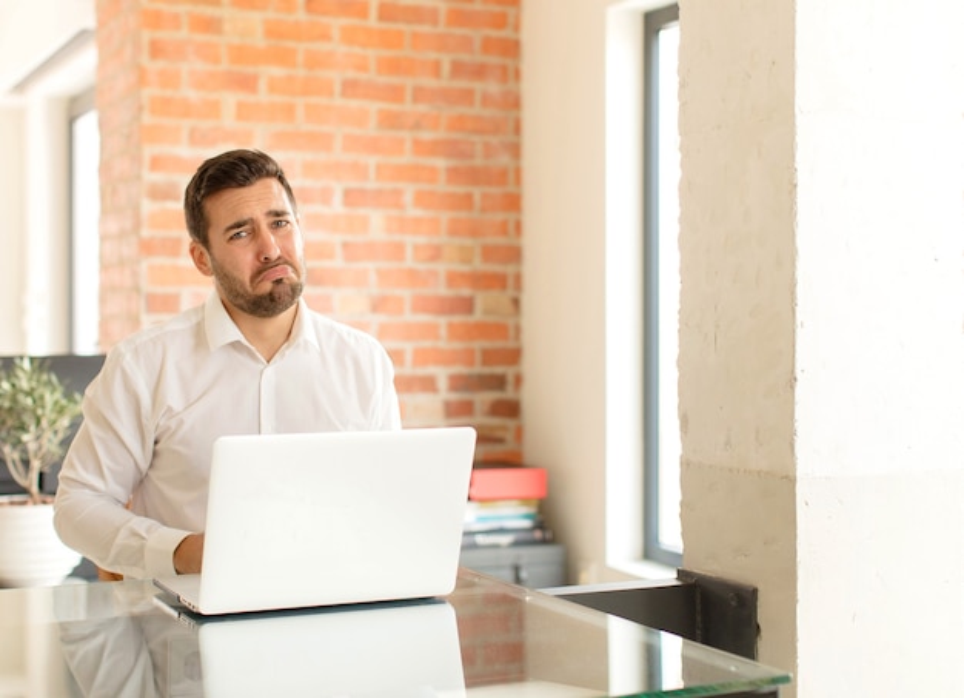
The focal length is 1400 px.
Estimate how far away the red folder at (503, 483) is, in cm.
426.6
